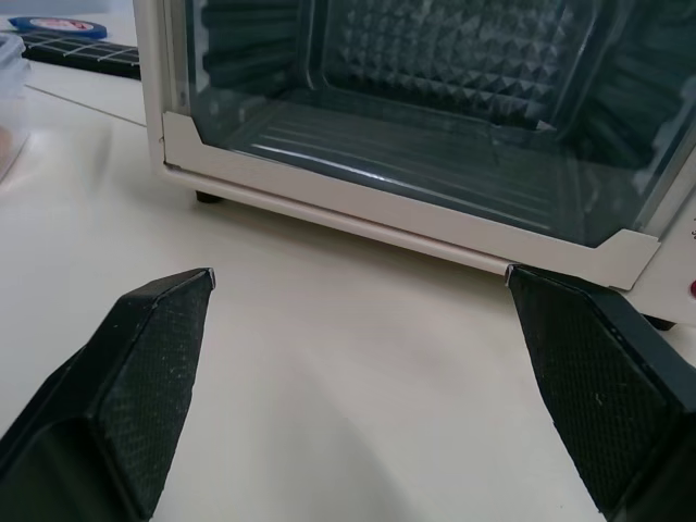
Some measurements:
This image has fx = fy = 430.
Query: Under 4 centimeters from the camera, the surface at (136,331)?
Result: No.
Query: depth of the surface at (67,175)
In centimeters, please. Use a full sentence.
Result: Measured from the camera, the surface at (67,175) is 30.6 centimeters away.
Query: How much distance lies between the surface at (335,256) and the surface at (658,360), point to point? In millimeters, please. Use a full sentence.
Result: The estimated distance from the surface at (658,360) to the surface at (335,256) is 217 millimeters.
